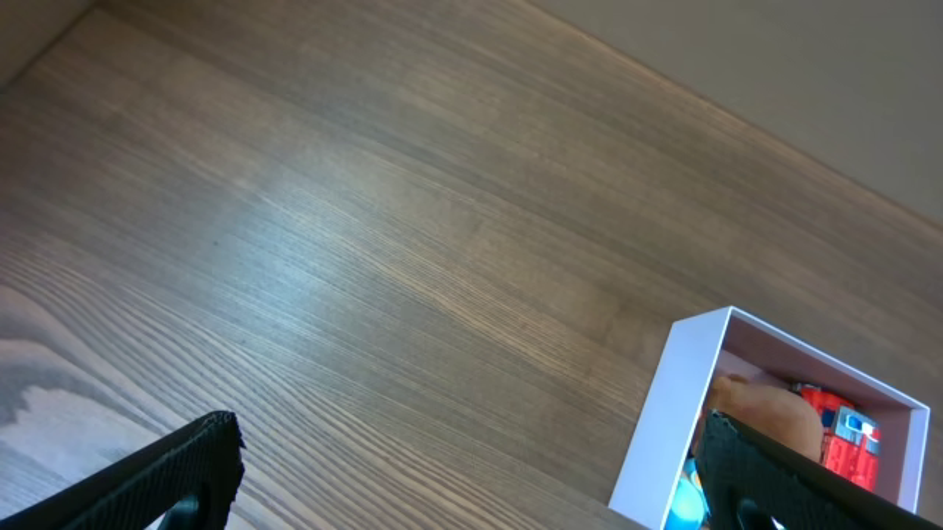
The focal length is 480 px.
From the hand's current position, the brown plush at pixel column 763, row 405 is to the right.
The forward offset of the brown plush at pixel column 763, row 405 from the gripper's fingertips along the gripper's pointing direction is 24 centimeters.
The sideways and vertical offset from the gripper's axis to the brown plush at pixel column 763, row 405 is 25 centimeters to the right and 21 centimeters down.
